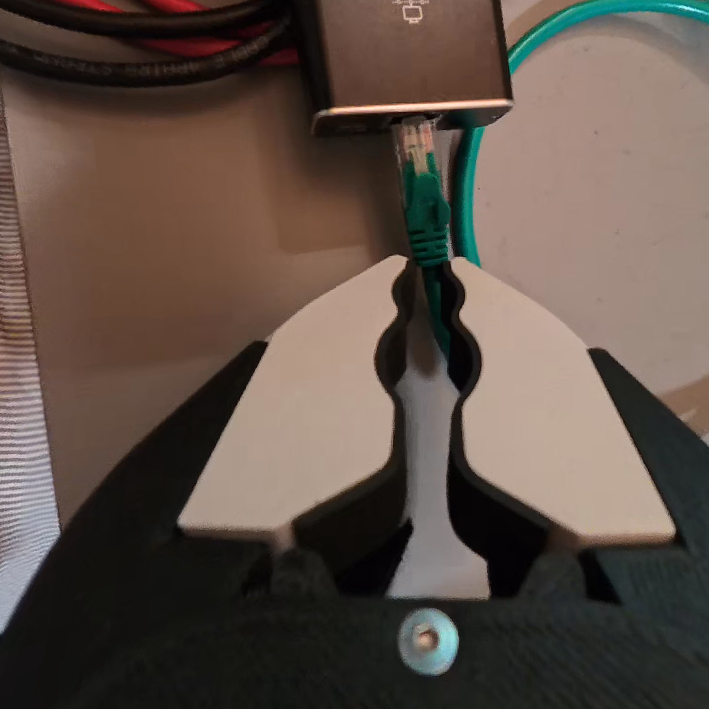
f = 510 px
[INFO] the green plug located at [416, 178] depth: 0.13 meters
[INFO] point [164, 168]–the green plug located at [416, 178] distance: 0.07 meters
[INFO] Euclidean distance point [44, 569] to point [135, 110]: 0.12 meters
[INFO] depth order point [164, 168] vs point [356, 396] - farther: point [164, 168]
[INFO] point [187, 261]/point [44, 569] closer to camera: point [44, 569]
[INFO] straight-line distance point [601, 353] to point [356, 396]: 0.05 meters
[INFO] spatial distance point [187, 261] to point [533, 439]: 0.11 meters
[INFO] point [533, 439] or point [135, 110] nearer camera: point [533, 439]
